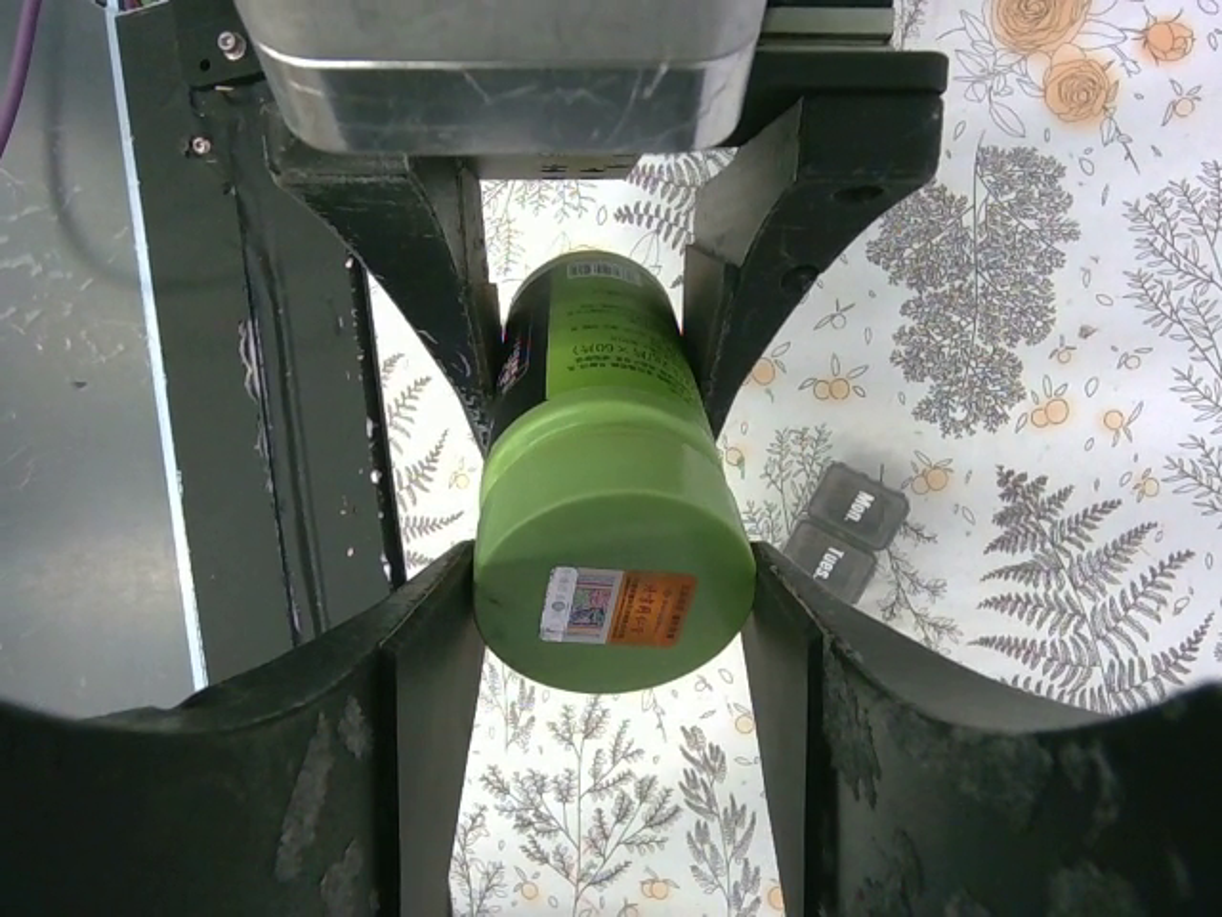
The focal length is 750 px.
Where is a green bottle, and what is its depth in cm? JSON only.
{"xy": [613, 549], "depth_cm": 12.2}
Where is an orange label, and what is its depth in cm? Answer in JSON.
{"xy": [655, 600], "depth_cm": 13.0}
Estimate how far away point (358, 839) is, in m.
0.077
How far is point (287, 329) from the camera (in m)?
0.401
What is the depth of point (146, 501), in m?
0.422
